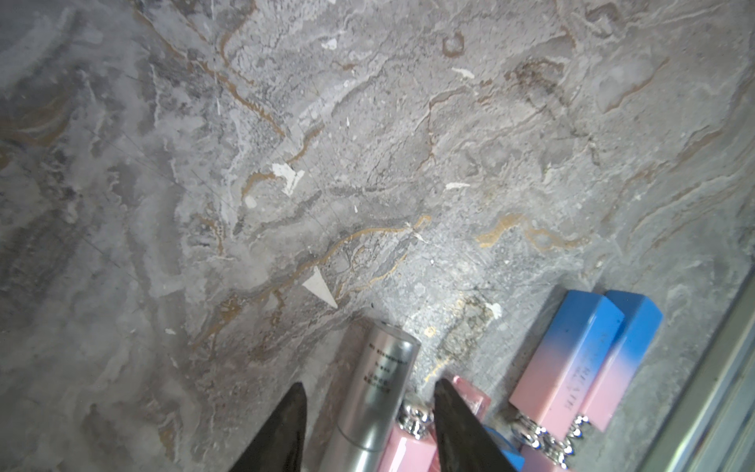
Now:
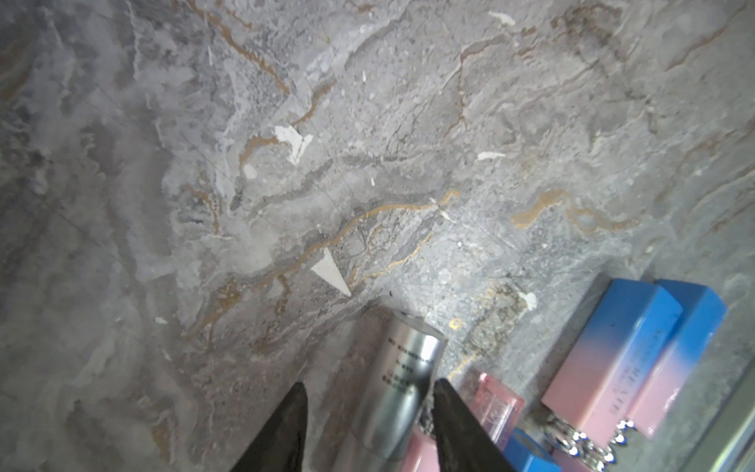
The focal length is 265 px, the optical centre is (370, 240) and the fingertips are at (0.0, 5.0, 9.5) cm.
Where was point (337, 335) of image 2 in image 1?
[325, 343]
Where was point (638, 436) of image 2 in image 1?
[594, 431]
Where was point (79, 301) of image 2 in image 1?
[99, 315]
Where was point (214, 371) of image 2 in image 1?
[216, 376]
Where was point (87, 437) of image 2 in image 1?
[100, 438]
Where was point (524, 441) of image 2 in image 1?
[494, 437]
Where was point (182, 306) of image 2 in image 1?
[189, 319]
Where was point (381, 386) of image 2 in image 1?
[363, 386]
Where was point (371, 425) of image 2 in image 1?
[355, 422]
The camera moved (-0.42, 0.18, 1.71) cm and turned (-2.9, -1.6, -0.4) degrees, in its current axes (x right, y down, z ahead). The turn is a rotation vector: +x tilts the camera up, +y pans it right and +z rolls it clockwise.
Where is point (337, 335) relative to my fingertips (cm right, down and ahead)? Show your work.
In image 1: (325, 343)
Lens distortion: small
Without the rotation = (325, 343) rotated by (2.9, 1.6, 0.4) degrees = (333, 327)
Shift in y = 327 − 335 = -8 px, too small to triangulate
Depth by eye ≈ 10.5 cm
Right of the camera ≈ -1.3 cm
Down from the camera ≈ 3.5 cm
Offset = (right, down, depth) − fingertips = (-1.3, 3.5, 10.5) − (0.0, 5.0, 9.5) = (-1.3, -1.5, 1.0) cm
If I closed now, would that point be between the fingertips? no
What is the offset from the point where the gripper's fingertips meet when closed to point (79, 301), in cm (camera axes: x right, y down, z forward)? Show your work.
In image 1: (99, 315)
Lens distortion: small
Without the rotation = (99, 315) rotated by (2.9, 1.6, 0.4) degrees = (116, 297)
Shift in x = 116 − 79 = 37 px
Pixels from centre = 116 − 370 = -254 px
Depth = (focal length × move right − pixels from centre × move ahead) ÷ shift = (265 × (-0.42) − (-254) × 1.71) ÷ 37 = (-111.3 − (-434.34)) ÷ 37 = 323.04 ÷ 37 = 8.7 cm
Right of the camera = (x − centre x) × depth ÷ focal length = (79 − 370) × 8.7 ÷ 265 = -9.6 cm
Down from the camera = (y − centre y) × depth ÷ focal length = (301 − 240) × 8.7 ÷ 265 = 2.0 cm
Offset = (right, down, depth) − fingertips = (-9.6, 2.0, 8.7) − (0.0, 5.0, 9.5) = (-9.6, -3.0, -0.8) cm
If I closed now, would that point be between the fingertips? no
